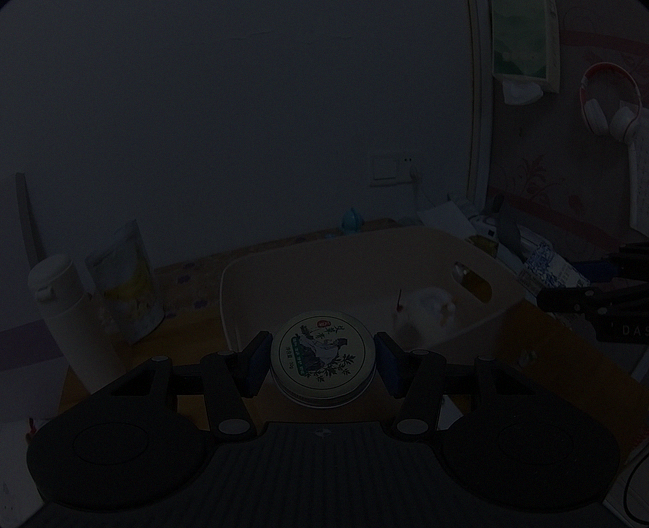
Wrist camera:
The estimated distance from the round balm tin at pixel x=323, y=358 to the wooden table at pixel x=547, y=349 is 38 centimetres.
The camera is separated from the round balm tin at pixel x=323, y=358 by 13 centimetres.
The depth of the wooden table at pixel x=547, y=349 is 33 centimetres.
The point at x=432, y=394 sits 7 centimetres from the camera.
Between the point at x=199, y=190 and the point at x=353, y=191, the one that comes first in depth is the point at x=199, y=190.
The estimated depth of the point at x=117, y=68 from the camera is 37 centimetres.
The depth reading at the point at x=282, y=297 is 38 centimetres.
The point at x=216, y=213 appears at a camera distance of 60 centimetres.
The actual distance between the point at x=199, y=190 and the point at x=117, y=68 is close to 31 centimetres.
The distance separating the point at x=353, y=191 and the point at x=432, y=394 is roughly 68 centimetres.
